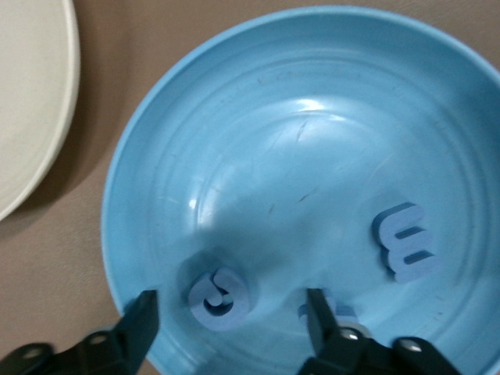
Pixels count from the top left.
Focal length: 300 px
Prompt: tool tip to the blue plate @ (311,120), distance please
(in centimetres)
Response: Distance is 10.3 cm.

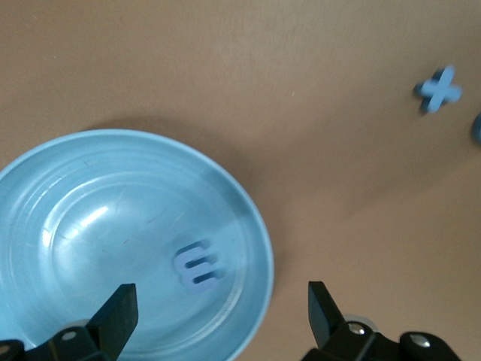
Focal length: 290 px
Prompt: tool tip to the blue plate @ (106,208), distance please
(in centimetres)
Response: Distance is 10.3 cm.

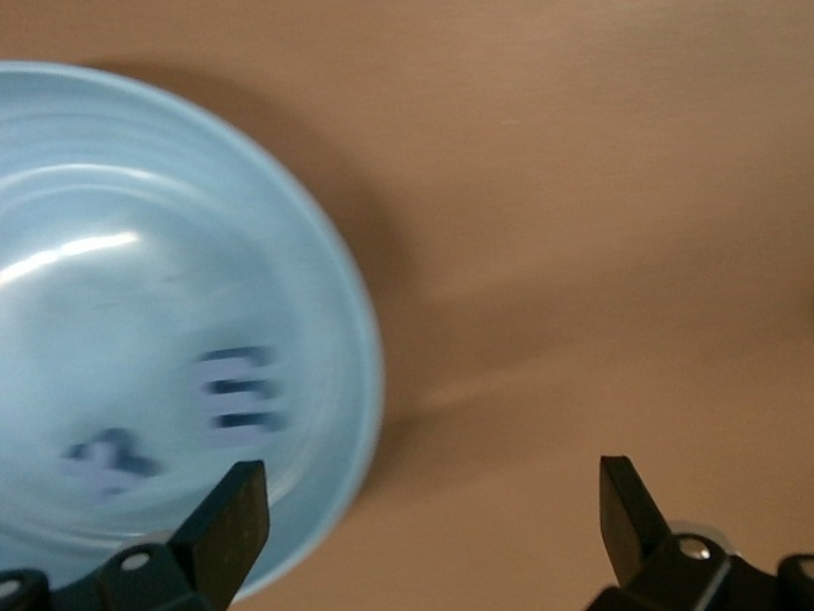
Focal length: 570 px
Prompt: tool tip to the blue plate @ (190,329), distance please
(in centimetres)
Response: Distance is 10.6 cm.

